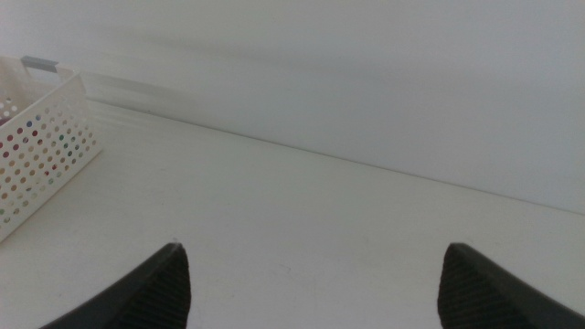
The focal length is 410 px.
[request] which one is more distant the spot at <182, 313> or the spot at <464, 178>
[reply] The spot at <464, 178>.
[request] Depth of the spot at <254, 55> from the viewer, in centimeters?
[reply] About 60.0 cm.
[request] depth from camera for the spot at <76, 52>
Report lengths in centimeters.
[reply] About 77.0 cm.
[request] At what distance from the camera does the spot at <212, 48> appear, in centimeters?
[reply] About 62.4 cm.
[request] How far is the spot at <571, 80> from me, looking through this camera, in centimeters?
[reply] About 45.0 cm.
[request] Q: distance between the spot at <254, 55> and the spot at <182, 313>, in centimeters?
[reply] About 52.7 cm.
